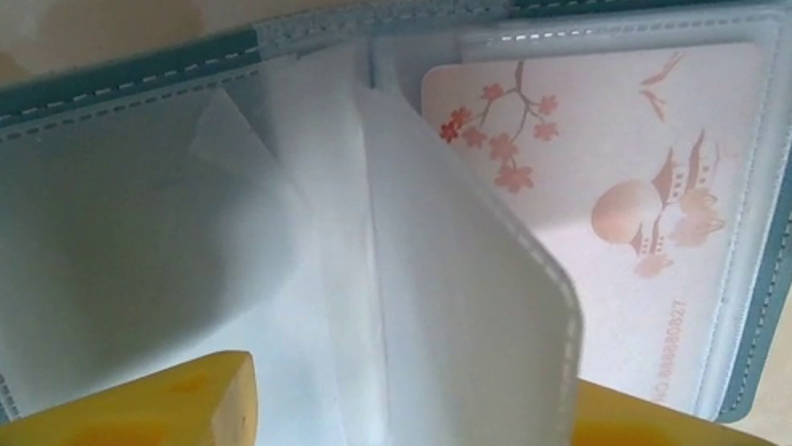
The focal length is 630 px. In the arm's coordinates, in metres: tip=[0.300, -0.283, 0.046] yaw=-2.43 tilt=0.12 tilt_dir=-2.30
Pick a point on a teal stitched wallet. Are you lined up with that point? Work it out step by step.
Teal stitched wallet: pixel (74, 233)
Going straight down, the gripper lands at: (352, 289)
Gap right in the image ≈ -0.043 m
Gap up in the image ≈ 0.019 m
Image right, in the arm's axes = (cos(yaw), sin(yaw)) = (cos(-2.43), sin(-2.43)) = (-0.757, -0.653)
Image up, in the arm's axes = (-sin(yaw), cos(yaw)) = (0.653, -0.757)
Move = gap right × image right + gap up × image up = -0.043 × (-0.757, -0.653) + 0.019 × (0.653, -0.757) = (0.045, 0.014) m
New position = tip + move = (0.300, -0.283) + (0.045, 0.014) = (0.345, -0.269) m
Distance to move = √(0.045² + 0.014²) = 0.047 m
Lined up (within 0.02 m)? 0.047 ≥ 0.02, so no
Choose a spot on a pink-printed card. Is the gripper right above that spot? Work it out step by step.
Pink-printed card: pixel (616, 153)
Going straight down, the gripper lands at: (352, 289)
Gap right in the image ≈ 0.045 m
Gap up in the image ≈ 0.026 m
Image right, in the arm's axes = (cos(yaw), sin(yaw)) = (cos(-2.43), sin(-2.43)) = (-0.757, -0.653)
Image up, in the arm's axes = (-sin(yaw), cos(yaw)) = (0.653, -0.757)
Move = gap right × image right + gap up × image up = 0.045 × (-0.757, -0.653) + 0.026 × (0.653, -0.757) = (-0.017, -0.049) m
New position = tip + move = (0.300, -0.283) + (-0.017, -0.049) = (0.283, -0.332) m
Distance to move = √((-0.017)² + (-0.049)²) = 0.052 m
Lined up (within 0.02 m)? 0.052 ≥ 0.02, so no
